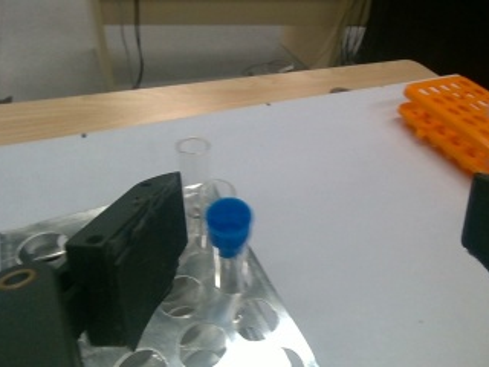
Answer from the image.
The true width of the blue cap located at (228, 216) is 14 mm.
